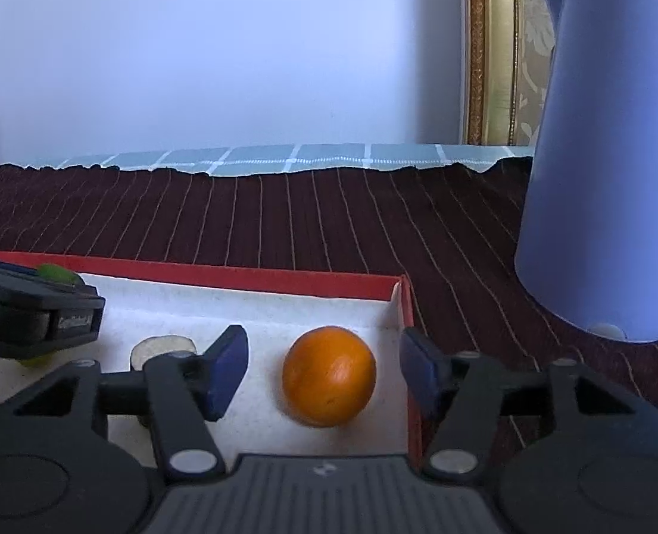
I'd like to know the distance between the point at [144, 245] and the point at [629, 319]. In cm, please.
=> They're about 34.8 cm apart.
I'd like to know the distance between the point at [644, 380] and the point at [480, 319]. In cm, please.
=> They're about 10.4 cm apart.
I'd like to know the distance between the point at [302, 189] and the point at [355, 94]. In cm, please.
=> They're about 38.3 cm apart.
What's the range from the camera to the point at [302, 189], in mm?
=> Close to 415 mm.
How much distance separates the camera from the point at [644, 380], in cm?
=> I'd say 18.3 cm.
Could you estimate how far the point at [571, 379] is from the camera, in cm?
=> Roughly 7.8 cm from the viewpoint.
